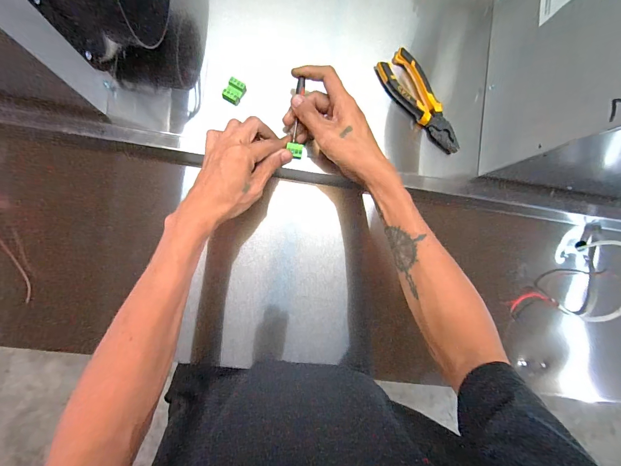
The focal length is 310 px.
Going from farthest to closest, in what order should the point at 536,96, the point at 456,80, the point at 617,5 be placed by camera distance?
the point at 456,80, the point at 536,96, the point at 617,5

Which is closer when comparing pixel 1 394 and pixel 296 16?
pixel 296 16

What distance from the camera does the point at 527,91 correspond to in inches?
15.12

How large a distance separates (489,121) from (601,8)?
16.1 centimetres

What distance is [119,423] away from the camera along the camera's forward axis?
0.276 metres

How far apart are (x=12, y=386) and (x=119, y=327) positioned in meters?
1.459

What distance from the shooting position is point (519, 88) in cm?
39.8

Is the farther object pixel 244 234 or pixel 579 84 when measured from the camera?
pixel 244 234

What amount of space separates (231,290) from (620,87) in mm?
646

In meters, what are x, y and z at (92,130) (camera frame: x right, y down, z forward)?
(-0.269, -0.127, 0.388)

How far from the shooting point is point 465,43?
530 mm

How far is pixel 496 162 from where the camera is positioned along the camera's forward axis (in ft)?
1.405

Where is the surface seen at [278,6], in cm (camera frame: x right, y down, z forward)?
(-7.3, -51.0, 70.8)

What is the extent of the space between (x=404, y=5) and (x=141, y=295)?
2.298 feet

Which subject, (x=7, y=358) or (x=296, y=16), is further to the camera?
(x=7, y=358)

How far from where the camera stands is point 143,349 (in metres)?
0.299

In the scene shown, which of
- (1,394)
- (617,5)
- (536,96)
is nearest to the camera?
(617,5)

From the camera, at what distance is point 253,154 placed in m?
0.357

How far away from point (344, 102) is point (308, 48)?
1.576 feet

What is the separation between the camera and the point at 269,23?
0.727 m

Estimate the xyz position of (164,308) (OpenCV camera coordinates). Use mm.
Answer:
(-146, 76, 314)

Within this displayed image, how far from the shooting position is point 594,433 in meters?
1.449

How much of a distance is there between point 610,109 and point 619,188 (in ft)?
1.261
